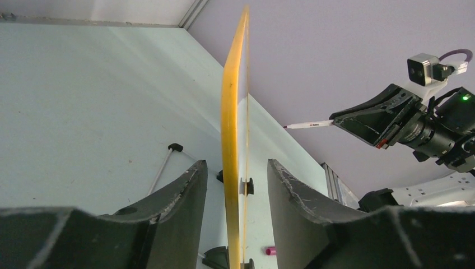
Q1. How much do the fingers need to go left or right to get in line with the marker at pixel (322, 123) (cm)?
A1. 14.9 centimetres to the right

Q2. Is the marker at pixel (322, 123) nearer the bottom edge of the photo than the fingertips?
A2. no

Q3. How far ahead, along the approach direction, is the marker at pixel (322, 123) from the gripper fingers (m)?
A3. 0.208 metres

